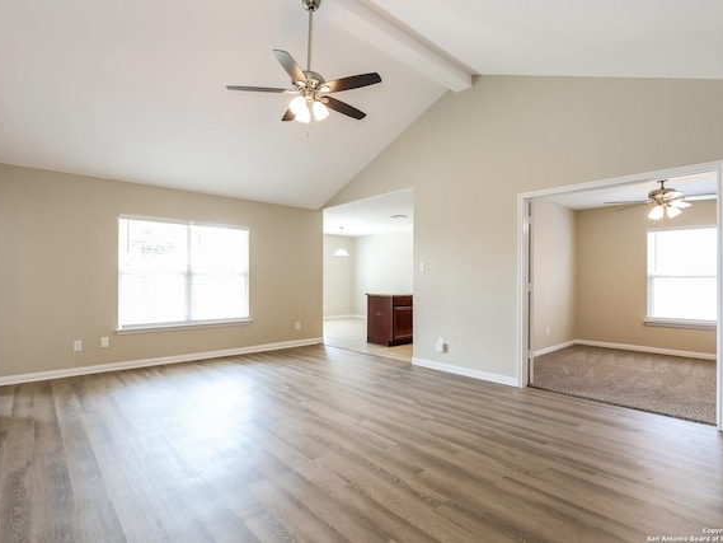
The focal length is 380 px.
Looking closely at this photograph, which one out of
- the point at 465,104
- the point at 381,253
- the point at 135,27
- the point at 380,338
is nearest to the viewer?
the point at 135,27

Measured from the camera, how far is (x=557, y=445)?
283cm

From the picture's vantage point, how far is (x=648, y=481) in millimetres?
2358

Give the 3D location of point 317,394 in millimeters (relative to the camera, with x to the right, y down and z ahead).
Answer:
(-470, 1288, 3953)

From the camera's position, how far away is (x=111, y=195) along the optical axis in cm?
495

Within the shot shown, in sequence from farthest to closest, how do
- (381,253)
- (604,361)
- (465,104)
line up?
(381,253) → (604,361) → (465,104)

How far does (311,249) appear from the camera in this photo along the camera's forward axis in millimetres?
7164

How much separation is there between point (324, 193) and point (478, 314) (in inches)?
135

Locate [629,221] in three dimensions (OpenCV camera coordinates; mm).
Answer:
(4738, -877, 6892)

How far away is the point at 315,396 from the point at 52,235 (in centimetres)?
377

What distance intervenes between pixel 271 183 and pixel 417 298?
9.43 feet

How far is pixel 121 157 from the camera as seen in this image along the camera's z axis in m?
4.56

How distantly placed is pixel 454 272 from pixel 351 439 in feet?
9.03

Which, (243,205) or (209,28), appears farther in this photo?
(243,205)

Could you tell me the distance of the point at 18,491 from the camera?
6.98ft

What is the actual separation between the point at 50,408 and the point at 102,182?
288cm

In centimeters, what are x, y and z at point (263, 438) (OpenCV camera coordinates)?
(-75, 128, 289)

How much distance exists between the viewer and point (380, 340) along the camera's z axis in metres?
6.94

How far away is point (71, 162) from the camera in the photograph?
14.6ft

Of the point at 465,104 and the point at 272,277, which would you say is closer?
the point at 465,104

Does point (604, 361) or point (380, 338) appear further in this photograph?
point (380, 338)

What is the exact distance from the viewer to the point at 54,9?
111 inches

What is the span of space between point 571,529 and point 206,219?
5.60 meters
